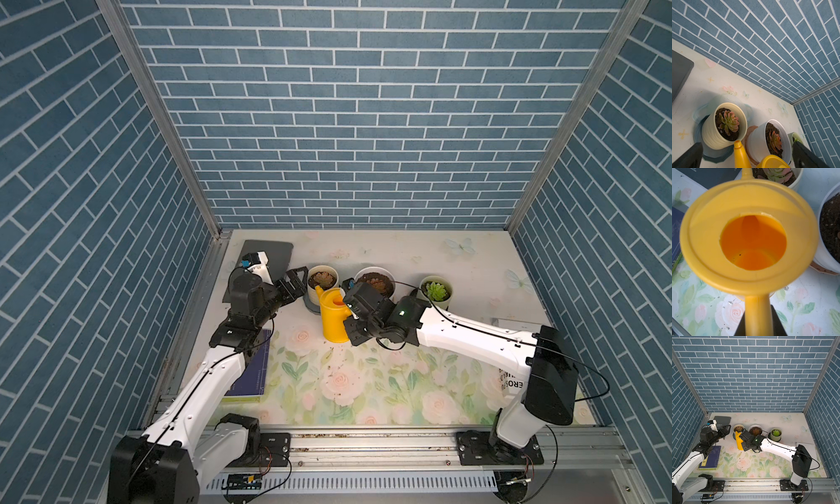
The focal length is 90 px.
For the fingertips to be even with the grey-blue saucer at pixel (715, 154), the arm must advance 104 mm.
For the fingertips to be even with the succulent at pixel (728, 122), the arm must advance 127 mm.
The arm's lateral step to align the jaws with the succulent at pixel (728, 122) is 51 mm to the left.
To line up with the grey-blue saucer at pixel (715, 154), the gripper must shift left.
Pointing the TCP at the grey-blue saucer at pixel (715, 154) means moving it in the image down.
